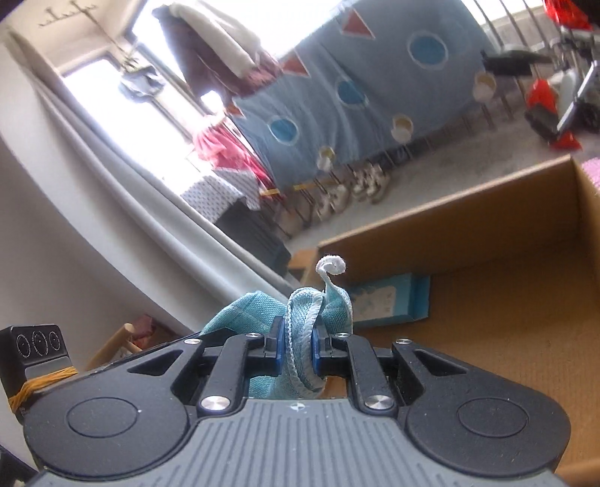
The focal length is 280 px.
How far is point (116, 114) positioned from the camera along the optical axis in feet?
4.876

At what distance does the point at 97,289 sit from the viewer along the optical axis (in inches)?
49.38

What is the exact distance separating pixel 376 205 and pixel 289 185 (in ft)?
2.354

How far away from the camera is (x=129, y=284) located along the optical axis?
3.281 ft

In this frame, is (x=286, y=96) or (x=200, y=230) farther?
(x=286, y=96)

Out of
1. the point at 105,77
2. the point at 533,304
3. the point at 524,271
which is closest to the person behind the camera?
the point at 533,304

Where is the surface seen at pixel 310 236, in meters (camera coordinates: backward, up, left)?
(-1.778, 0.119, -0.074)

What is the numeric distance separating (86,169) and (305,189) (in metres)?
1.442

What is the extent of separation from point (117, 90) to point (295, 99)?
1.153m

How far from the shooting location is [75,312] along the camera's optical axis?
1151mm

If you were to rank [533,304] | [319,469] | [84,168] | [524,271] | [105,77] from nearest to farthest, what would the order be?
[319,469]
[533,304]
[524,271]
[84,168]
[105,77]

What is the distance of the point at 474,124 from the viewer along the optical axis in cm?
121.9

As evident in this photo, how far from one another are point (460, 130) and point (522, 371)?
153.1 cm

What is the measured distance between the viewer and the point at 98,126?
89.0 centimetres

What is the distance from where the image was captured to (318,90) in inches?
54.81

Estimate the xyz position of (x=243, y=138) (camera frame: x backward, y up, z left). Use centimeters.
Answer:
(-187.6, 83.8, 40.2)

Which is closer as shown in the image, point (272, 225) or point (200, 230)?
point (200, 230)

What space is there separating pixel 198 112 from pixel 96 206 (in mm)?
1453

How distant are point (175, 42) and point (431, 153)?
1.460m

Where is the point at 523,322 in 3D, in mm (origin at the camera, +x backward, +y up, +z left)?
(-219, -71, -235)

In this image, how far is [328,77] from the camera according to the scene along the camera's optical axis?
130.8 cm

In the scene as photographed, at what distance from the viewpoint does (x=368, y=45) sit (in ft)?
3.599

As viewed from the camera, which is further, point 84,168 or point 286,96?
point 286,96
